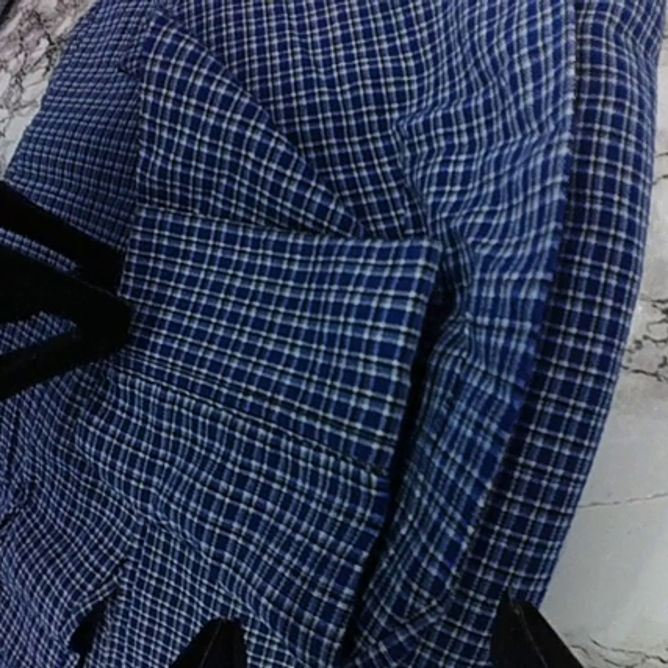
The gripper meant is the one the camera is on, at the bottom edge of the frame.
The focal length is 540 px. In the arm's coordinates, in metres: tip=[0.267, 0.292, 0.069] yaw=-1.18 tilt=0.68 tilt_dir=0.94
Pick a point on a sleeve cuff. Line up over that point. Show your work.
Sleeve cuff: pixel (279, 337)
Going straight down, the gripper lands at: (378, 623)
Offset right in the picture ≈ -0.033 m
Offset up in the picture ≈ 0.065 m
Picture right, in the arm's axes = (cos(yaw), sin(yaw)) = (cos(-1.18), sin(-1.18)) = (0.381, -0.925)
Picture up, in the arm's axes = (-sin(yaw), cos(yaw)) = (0.925, 0.381)
Move = offset right × picture right + offset up × picture up = -0.033 × (0.381, -0.925) + 0.065 × (0.925, 0.381) = (0.048, 0.055) m
New position = tip + move = (0.267, 0.292) + (0.048, 0.055) = (0.315, 0.347) m
Distance to move = √(0.048² + 0.055²) = 0.073 m
Lined up before moving (within 0.02 m)? 0.073 ≥ 0.02, so no
